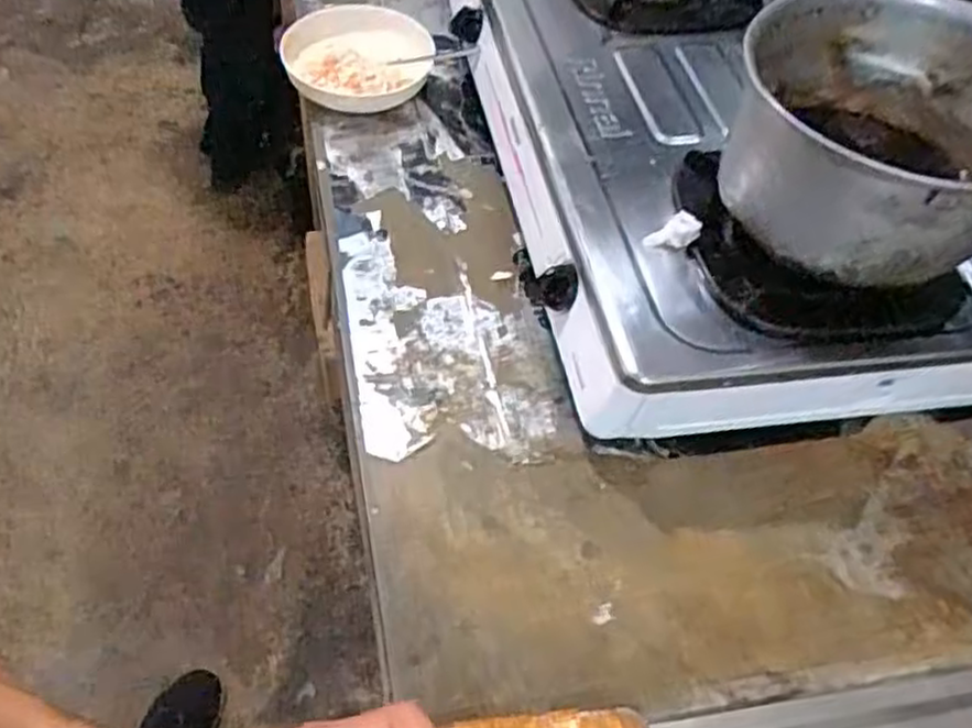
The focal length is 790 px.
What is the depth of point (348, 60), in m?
0.958
